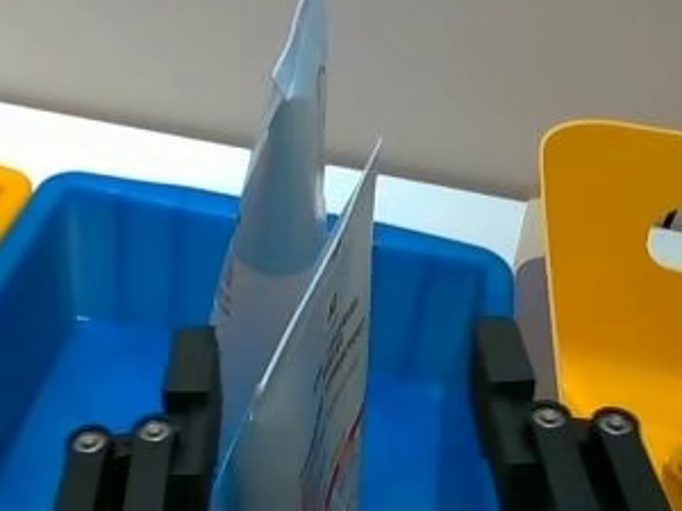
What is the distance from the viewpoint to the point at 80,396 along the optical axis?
0.340 m

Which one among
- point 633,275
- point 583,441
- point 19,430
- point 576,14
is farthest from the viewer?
point 576,14

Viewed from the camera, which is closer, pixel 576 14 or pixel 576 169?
pixel 576 169

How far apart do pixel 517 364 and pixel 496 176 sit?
35.2 centimetres

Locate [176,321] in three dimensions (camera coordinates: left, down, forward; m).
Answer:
(0.068, 0.027, 0.365)

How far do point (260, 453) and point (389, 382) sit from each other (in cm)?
21.0

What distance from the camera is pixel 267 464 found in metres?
0.160

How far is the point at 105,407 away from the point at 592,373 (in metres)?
0.203

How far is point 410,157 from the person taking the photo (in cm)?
50.8

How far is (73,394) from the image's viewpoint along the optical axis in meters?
0.340

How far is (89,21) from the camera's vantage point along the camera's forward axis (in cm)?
48.0

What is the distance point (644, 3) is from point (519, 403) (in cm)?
33.4

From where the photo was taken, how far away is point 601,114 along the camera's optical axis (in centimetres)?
47.9

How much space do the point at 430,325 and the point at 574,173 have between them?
80mm

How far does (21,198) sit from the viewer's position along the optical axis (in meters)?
0.333

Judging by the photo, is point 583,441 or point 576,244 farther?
point 576,244

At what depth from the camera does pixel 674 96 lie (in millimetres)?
466

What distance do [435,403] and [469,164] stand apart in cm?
18.6

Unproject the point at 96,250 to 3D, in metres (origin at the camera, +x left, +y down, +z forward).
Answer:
(0.097, -0.002, 0.354)

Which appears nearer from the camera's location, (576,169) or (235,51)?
(576,169)

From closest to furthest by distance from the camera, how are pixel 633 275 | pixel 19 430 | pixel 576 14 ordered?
1. pixel 19 430
2. pixel 633 275
3. pixel 576 14

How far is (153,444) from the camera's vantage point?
14.8 cm

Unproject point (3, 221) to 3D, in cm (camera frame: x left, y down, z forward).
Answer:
(12.2, -1.2, 32.0)
